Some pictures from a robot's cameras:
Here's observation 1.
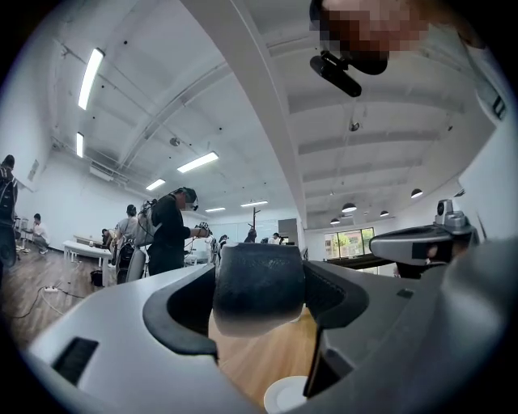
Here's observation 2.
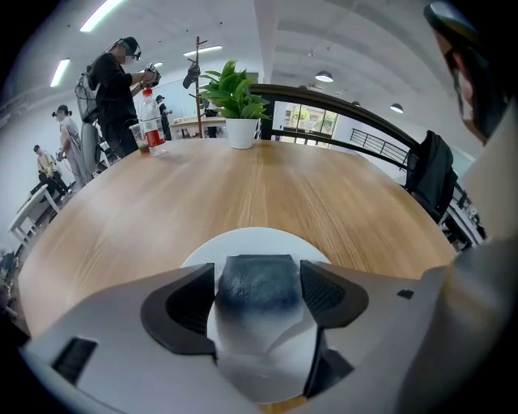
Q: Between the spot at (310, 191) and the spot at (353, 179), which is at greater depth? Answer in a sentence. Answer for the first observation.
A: The more distant is the spot at (310, 191).
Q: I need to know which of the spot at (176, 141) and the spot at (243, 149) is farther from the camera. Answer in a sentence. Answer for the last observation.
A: The spot at (176, 141) sits farther back.
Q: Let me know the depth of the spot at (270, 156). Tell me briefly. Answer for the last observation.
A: Approximately 0.36 m.
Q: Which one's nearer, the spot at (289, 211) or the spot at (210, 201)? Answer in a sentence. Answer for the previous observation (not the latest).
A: The spot at (289, 211) is closer to the camera.
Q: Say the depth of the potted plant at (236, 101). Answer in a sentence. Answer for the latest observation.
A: The camera is 0.30 m from the potted plant at (236, 101).
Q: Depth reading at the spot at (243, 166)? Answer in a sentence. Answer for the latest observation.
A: It's about 0.30 m away.
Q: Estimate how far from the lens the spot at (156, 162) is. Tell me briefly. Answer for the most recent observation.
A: 0.31 m or so.
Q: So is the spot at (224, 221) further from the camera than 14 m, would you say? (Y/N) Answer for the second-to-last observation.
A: N
